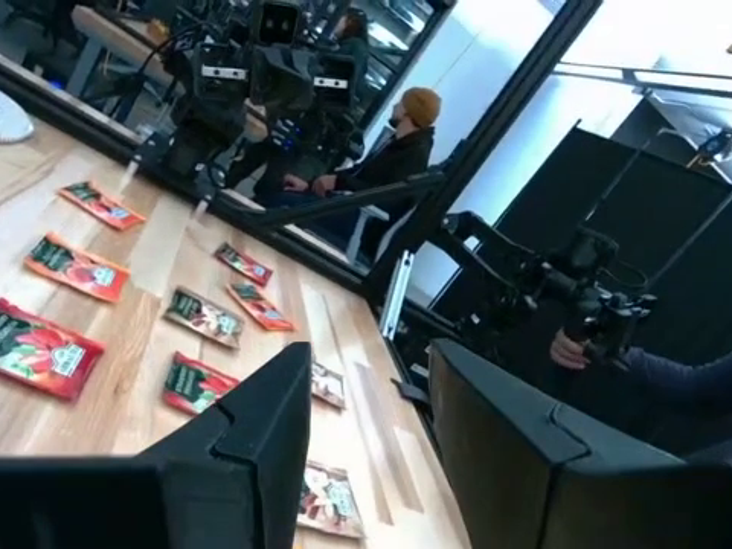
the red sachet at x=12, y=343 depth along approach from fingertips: 18 cm
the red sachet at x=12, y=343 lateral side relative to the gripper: Left
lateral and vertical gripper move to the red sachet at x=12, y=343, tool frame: Left 21 cm / down 9 cm
